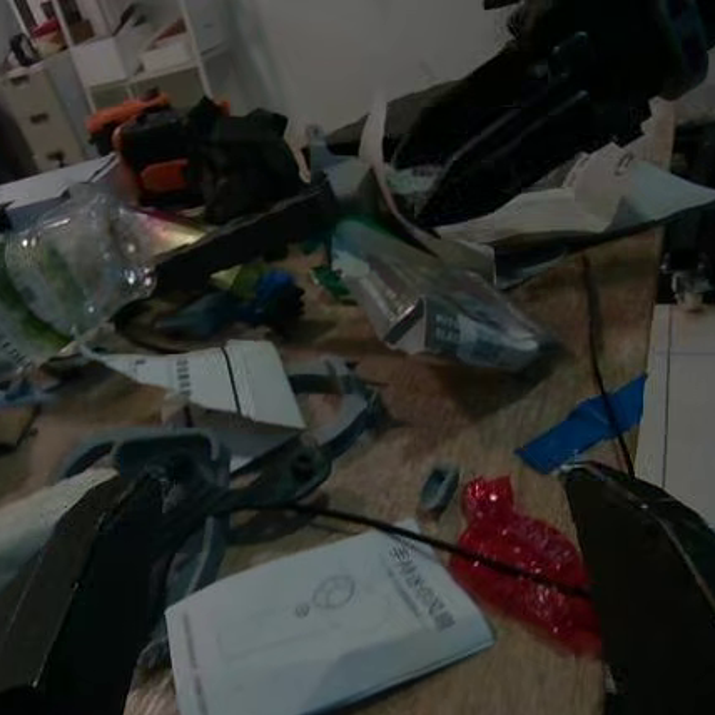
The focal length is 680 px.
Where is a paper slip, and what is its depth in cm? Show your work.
Pixel: (323, 630)
Edge pixels: (174, 680), (454, 582)
Apparent size = √((454 − 174)² + (680 − 582)²) = 297 px
Physical size ≈ 8.8 cm
Depth = focal length × physical size / apparent size = 680 × 8.8 / 297 = 20.1 cm
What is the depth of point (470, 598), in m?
0.199
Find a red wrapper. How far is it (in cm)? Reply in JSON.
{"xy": [523, 550], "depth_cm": 20.8}
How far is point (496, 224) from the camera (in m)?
0.365
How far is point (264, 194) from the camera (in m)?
0.464
